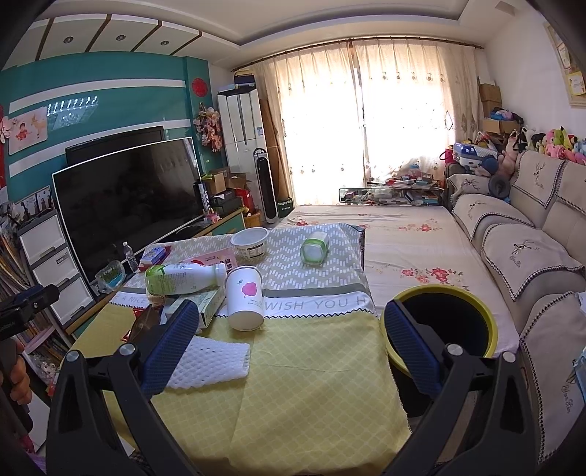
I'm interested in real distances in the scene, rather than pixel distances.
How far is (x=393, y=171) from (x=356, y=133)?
2.176 feet

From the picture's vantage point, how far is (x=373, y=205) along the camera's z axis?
243.4cm

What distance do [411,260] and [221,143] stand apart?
2411 millimetres

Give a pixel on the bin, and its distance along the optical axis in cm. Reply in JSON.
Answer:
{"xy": [451, 322], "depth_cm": 37.1}

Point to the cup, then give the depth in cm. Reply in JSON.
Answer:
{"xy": [245, 297], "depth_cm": 32.2}

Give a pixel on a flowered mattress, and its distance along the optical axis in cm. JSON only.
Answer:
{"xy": [421, 242], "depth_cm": 151.4}

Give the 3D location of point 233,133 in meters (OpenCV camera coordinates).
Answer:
(-0.711, -1.308, 2.508)

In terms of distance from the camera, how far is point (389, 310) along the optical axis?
101mm

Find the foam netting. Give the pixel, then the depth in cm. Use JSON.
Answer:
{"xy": [209, 363], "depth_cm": 24.9}

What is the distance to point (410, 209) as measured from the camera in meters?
2.169

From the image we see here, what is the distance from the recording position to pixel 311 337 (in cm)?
30.2

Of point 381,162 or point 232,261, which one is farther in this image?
point 381,162

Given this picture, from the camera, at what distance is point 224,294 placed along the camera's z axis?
411 millimetres

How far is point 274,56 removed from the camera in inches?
92.48

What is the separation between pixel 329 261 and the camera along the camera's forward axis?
1.586 feet

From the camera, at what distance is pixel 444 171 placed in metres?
2.200

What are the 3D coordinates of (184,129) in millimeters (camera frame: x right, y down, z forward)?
(-1214, -1268, 2156)

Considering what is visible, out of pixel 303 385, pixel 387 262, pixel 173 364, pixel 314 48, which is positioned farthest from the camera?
pixel 314 48

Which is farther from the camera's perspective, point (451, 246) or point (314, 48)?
point (314, 48)

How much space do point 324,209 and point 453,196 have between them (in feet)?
4.729

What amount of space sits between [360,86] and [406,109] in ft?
2.057
